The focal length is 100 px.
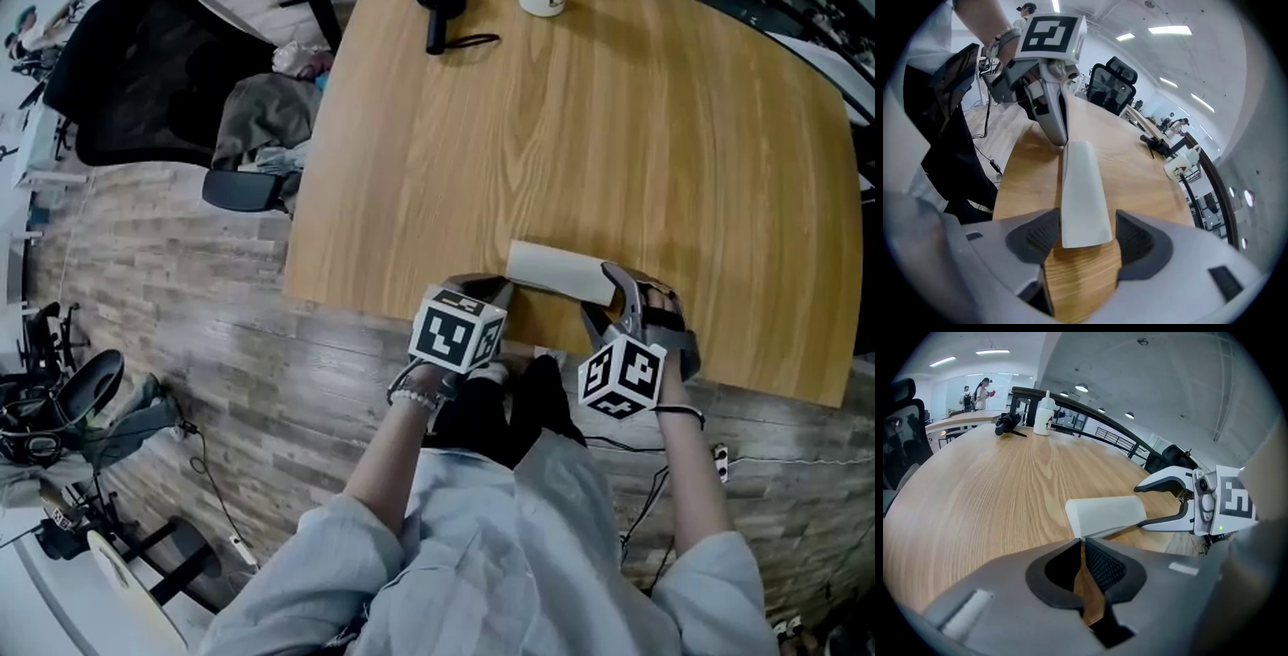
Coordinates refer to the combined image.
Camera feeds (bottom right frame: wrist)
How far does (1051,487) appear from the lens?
0.576ft

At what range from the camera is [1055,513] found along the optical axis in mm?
138

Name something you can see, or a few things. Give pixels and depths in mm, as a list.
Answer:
- case (1105, 514): 140 mm

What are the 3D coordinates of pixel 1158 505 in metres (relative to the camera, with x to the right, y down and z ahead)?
(0.284, 0.056, 0.296)

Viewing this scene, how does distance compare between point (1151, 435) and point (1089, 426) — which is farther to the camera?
point (1089, 426)

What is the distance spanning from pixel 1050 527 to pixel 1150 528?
0.172 m

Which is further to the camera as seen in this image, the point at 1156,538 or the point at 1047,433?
the point at 1047,433

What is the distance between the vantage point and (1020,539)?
0.093 metres

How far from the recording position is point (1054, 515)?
134mm

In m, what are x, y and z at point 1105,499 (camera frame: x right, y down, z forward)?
(0.037, 0.015, 0.152)

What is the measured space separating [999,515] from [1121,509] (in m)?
0.183

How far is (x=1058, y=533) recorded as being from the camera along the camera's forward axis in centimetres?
11.6

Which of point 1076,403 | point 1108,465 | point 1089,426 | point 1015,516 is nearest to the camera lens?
point 1015,516

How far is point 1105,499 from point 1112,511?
0.072ft

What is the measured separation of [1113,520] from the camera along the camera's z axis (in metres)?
0.142

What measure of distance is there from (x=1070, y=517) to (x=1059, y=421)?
648.0 centimetres

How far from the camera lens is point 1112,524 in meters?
0.139

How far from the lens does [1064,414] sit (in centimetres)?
467.2
